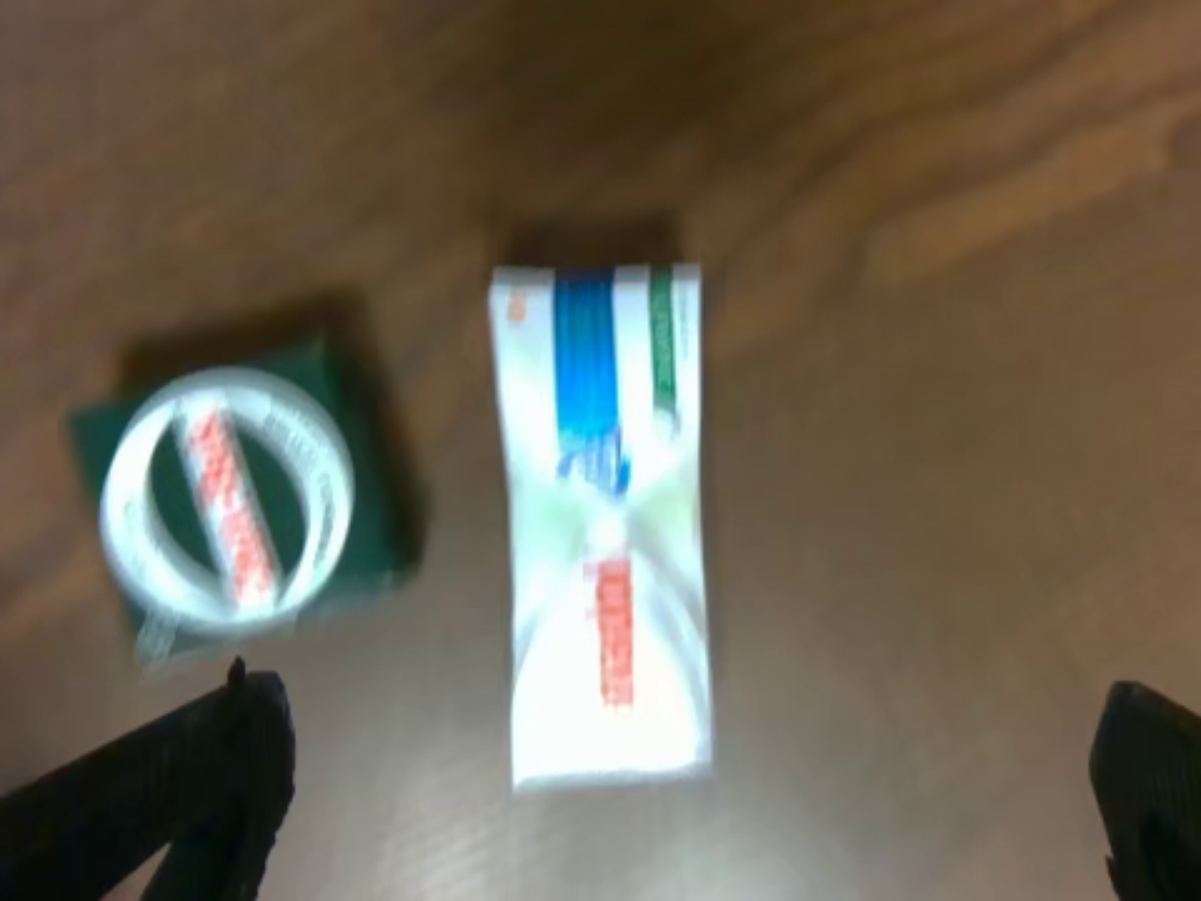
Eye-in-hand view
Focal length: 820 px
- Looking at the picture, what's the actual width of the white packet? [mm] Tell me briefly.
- 45 mm wide.
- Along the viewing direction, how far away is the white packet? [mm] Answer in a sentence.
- The depth is 192 mm.
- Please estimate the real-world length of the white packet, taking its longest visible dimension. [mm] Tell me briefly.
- 123 mm or so.
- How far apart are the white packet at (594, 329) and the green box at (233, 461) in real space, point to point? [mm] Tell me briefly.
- Roughly 90 mm in a straight line.
